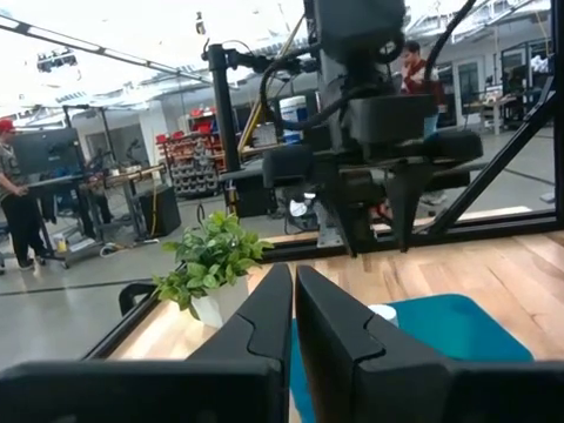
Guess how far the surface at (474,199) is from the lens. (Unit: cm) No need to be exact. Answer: 65 centimetres
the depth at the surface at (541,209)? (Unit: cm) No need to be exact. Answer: 67 centimetres
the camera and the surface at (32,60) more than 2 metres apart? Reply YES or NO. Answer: YES
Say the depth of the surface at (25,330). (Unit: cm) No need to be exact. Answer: 223 centimetres
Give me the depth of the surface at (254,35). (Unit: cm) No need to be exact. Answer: 398 centimetres
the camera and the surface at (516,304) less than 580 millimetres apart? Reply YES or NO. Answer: YES
